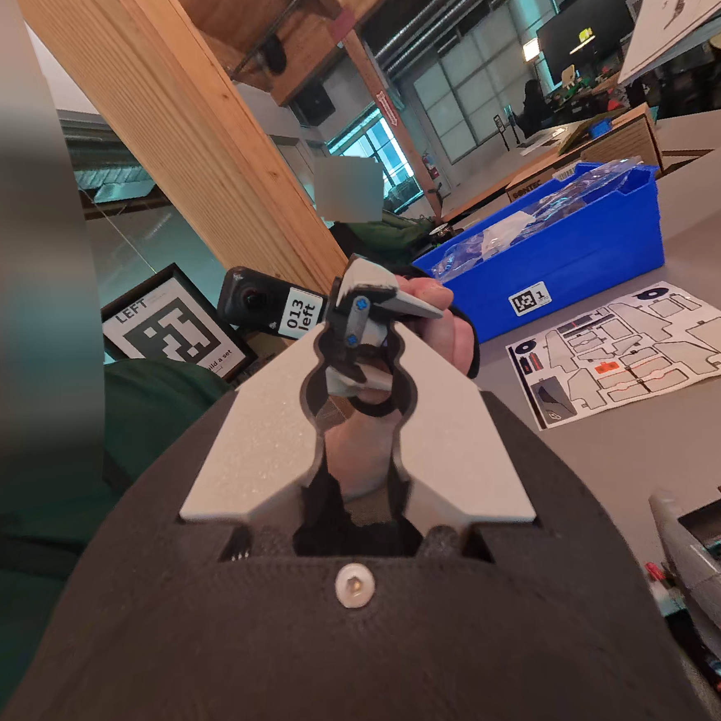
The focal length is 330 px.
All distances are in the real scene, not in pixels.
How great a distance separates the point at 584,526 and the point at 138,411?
15.19 inches

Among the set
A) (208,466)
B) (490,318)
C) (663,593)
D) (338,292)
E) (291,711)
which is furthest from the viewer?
(490,318)

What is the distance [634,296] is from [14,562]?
0.565 meters

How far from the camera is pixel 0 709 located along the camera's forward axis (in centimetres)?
18.0

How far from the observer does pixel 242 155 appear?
0.567 metres

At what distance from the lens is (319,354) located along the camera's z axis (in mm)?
109

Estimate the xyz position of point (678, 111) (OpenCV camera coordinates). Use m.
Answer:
(2.747, -2.160, 2.859)

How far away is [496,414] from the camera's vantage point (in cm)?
8.7

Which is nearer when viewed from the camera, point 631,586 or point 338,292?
point 631,586

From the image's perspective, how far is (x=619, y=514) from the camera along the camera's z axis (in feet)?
0.662

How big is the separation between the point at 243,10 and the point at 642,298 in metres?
5.020

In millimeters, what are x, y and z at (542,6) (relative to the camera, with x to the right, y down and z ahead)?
(2563, -5013, 4637)

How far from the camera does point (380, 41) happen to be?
4.537 meters

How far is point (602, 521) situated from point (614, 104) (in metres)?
6.107

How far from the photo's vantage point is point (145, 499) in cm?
6.5

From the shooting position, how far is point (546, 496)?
0.220 feet

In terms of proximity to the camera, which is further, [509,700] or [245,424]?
[245,424]

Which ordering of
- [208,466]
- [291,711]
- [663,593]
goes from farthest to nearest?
[663,593] → [208,466] → [291,711]

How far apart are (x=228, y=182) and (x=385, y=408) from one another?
0.549 metres

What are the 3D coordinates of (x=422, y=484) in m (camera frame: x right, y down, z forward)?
(0.013, 0.026, 0.069)

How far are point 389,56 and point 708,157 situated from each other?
5.954 metres

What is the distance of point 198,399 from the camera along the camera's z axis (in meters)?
0.401

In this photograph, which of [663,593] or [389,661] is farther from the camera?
[663,593]
